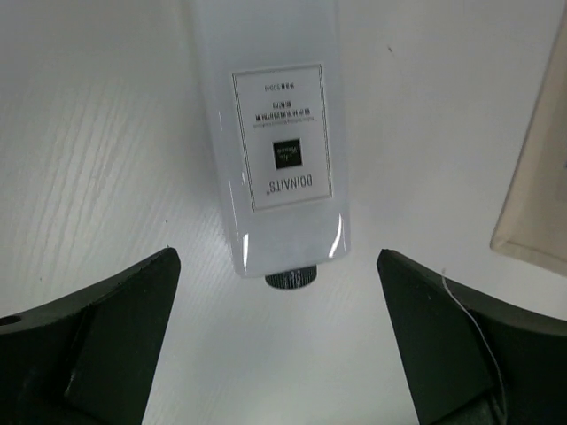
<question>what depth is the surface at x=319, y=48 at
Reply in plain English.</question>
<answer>Depth: 0.180 m.</answer>
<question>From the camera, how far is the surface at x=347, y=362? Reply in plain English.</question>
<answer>Roughly 0.298 m.</answer>
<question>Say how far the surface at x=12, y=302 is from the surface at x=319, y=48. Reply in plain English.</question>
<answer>About 0.239 m.</answer>
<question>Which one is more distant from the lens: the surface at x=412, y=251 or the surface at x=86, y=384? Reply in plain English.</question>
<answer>The surface at x=412, y=251, I'd say.</answer>
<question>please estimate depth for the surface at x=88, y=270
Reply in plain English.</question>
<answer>The surface at x=88, y=270 sits about 0.220 m away.</answer>
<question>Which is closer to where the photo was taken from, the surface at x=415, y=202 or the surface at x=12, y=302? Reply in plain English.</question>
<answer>The surface at x=12, y=302, by the look of it.</answer>
